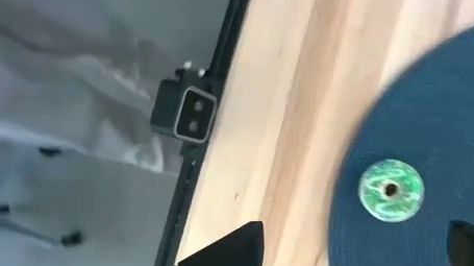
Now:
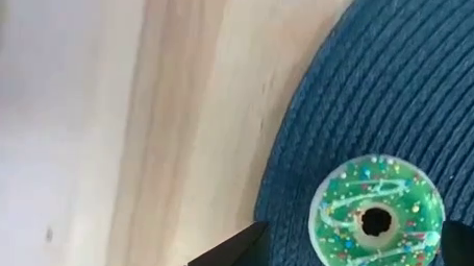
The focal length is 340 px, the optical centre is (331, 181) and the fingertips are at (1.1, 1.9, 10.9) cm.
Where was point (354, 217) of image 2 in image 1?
[381, 186]
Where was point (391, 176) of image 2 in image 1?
[397, 168]
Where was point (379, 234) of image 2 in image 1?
[392, 195]
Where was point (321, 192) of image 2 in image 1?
[366, 175]
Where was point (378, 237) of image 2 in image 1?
[392, 196]
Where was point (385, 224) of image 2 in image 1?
[395, 190]
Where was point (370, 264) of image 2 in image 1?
[387, 207]
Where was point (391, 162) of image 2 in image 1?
[397, 162]
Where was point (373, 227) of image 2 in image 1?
[390, 192]
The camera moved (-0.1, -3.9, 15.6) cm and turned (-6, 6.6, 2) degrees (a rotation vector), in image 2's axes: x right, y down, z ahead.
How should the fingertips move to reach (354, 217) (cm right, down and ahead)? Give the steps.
Match in image 1: (381, 186)
Lens distortion: small
With the camera's turn undone = (381, 186) rotated by (6, -6.6, -2) degrees = (341, 149)
Disparity in y = 149 - 217 = -68 px
Pixels from centre = 149 - 181 = -32 px
Depth = (focal length * move down - pixels from centre * move ahead) / disparity = (340 * (-3.9) - (-32) * 15.6) / (-68) = (-1326 - (-499.2)) / (-68) = -826.8 / (-68) = 12.2 cm
Right of the camera = (x - centre x) * depth / focal length = (354 - 331) * 12.2 / 340 = 0.8 cm
Down from the camera = (y - centre y) * depth / focal length = (217 - 181) * 12.2 / 340 = 1.3 cm
Offset = (right, down, depth) - fingertips = (0.8, 1.3, 12.2) - (1.1, 1.9, 10.9) = (-0.3, -0.6, 1.3) cm
Would closing now pinch that exact spot? maybe
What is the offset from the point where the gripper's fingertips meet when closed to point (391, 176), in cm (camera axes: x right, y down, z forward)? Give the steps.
Match in image 1: (397, 168)
Lens distortion: small
With the camera's turn undone = (397, 168) rotated by (6, -6.6, -2) degrees = (356, 131)
Disparity in y = 131 - 176 = -45 px
Pixels from centre = 131 - 181 = -50 px
Depth = (focal length * move down - pixels from centre * move ahead) / disparity = (340 * (-3.9) - (-50) * 15.6) / (-45) = (-1326 - (-780)) / (-45) = -546 / (-45) = 12.1 cm
Right of the camera = (x - centre x) * depth / focal length = (391 - 331) * 12.1 / 340 = 2.1 cm
Down from the camera = (y - centre y) * depth / focal length = (176 - 181) * 12.1 / 340 = -0.2 cm
Offset = (right, down, depth) - fingertips = (2.1, -0.2, 12.1) - (1.1, 1.9, 10.9) = (1.0, -2.1, 1.2) cm
Would closing now pinch that exact spot? no
